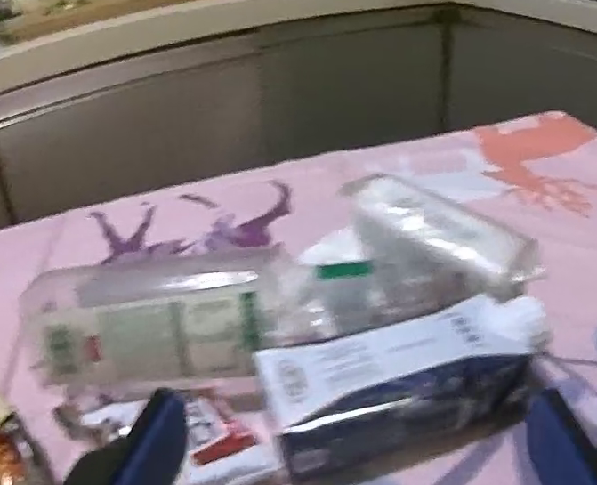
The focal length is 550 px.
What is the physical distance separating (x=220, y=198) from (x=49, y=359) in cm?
23.7

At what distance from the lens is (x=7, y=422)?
222mm

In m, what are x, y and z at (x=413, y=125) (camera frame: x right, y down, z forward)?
(0.197, -0.207, 0.931)

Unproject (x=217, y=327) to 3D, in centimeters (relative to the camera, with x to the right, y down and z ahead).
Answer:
(-3.5, 3.6, 23.5)

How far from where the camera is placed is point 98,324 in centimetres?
23.4

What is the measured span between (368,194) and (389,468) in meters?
0.138

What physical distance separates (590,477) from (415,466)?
15.9 centimetres

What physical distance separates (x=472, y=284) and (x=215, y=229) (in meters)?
0.215

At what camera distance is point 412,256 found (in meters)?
0.267

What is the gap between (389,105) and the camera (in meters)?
0.885

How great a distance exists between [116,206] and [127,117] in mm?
227

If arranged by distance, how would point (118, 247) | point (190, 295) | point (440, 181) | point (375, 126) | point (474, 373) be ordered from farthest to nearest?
point (375, 126), point (440, 181), point (118, 247), point (190, 295), point (474, 373)

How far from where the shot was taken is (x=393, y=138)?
3.019ft

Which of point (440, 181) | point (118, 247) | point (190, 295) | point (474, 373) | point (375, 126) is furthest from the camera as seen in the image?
point (375, 126)

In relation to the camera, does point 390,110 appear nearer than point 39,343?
No

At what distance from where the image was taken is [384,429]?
0.678 feet

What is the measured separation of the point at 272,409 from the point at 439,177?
0.301 meters

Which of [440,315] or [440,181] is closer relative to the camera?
[440,315]

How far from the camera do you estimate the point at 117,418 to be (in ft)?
0.770

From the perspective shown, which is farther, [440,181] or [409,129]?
[409,129]

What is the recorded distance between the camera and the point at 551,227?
374 mm

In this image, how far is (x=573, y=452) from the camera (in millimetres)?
82

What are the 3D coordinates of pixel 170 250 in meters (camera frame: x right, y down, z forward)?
(-0.092, 0.005, 0.388)
